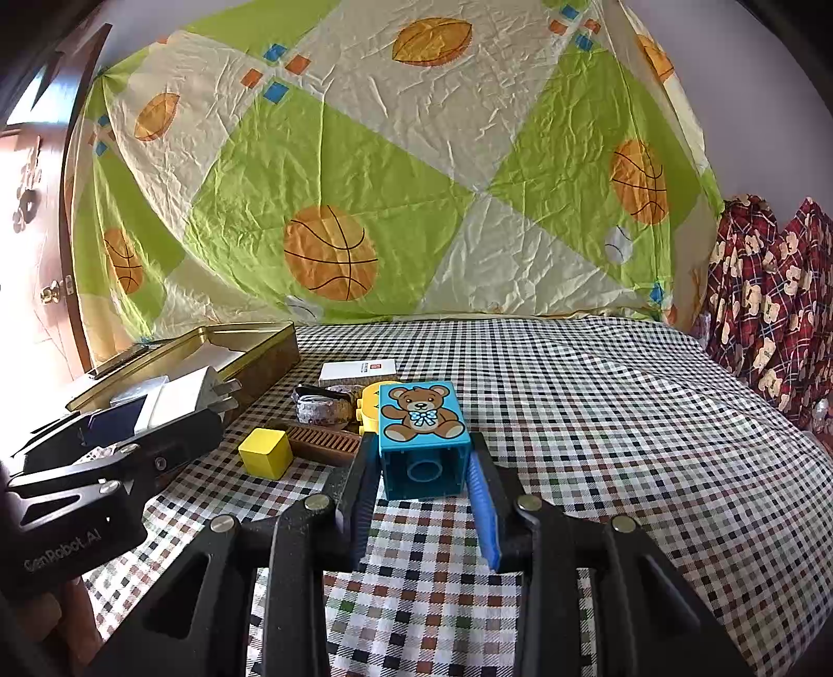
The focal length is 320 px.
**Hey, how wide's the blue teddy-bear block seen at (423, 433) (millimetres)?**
My estimate is 31 mm.

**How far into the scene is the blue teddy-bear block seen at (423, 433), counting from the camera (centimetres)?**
Approximately 10.8 cm.

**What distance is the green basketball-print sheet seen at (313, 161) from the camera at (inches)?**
Depth: 16.1 in.

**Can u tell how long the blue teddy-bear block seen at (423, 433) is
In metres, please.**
0.048 m.

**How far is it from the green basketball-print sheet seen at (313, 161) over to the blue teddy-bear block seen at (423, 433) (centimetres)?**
Around 47.8 cm, point to point.

